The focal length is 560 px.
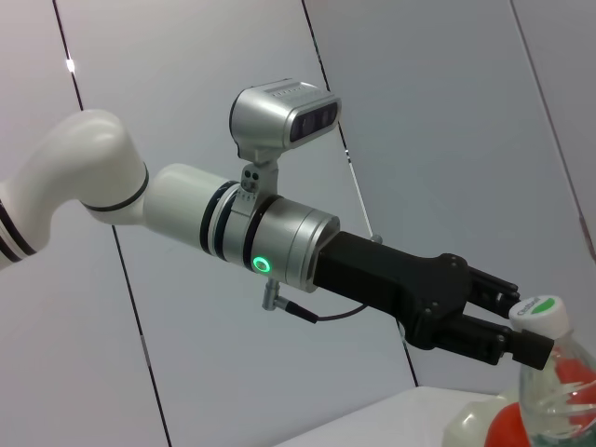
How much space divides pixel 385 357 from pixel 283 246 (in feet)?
1.988

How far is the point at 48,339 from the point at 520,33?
706 mm

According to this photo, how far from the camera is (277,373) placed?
2.866 ft

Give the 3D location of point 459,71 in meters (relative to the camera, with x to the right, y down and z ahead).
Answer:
(0.194, -0.192, 0.709)

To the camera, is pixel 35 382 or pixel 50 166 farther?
pixel 35 382

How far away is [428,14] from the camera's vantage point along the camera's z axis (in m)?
0.737

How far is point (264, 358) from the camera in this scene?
34.31 inches

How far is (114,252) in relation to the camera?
0.821 m

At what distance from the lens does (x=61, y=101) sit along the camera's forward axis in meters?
0.834

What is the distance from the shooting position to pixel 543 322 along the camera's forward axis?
36.8cm

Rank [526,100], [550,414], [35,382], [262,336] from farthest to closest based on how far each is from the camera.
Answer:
[262,336] > [35,382] > [526,100] > [550,414]

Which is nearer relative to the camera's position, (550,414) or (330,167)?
(550,414)

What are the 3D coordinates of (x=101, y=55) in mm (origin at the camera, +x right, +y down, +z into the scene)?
(-310, -259, 869)

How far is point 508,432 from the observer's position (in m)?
0.472

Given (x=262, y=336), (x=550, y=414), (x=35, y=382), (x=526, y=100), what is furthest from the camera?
(x=262, y=336)

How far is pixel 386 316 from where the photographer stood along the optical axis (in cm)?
94.8

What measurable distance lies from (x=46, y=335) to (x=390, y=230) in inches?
20.90

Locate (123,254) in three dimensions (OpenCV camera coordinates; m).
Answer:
(-0.264, 0.044, 0.829)

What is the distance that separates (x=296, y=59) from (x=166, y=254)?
15.93 inches

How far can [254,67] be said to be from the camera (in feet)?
3.112

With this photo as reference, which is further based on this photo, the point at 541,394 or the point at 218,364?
the point at 218,364

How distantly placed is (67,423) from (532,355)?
2.097 feet

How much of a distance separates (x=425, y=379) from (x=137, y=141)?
0.592 metres
